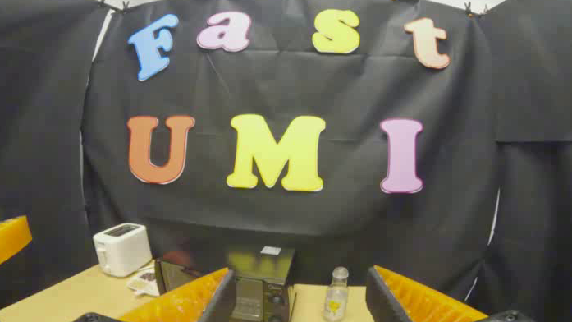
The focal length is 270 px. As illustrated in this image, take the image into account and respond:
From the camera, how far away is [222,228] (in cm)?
88.9

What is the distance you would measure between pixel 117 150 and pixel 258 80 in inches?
25.07

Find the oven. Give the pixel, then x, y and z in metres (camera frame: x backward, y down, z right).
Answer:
[260,293], at (-0.494, 0.322, -0.057)

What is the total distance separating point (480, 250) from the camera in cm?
76.0

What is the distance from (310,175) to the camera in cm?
88.2

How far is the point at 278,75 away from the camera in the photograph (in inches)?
36.36

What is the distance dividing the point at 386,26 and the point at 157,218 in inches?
49.81

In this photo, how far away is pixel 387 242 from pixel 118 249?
2.959 feet

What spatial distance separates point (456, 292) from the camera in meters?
0.773

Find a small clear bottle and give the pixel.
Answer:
[335,295]

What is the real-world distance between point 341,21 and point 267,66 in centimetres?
37.9

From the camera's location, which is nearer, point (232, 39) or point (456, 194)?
point (456, 194)

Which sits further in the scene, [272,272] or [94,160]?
[94,160]

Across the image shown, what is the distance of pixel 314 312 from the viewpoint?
1.982ft

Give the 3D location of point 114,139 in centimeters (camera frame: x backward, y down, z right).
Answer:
(-88.6, -10.7, -69.1)

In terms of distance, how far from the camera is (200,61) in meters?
0.951

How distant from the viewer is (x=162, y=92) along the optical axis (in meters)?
0.955

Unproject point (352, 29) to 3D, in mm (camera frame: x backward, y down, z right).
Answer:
(-902, -603, 259)

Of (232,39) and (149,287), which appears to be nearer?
(149,287)
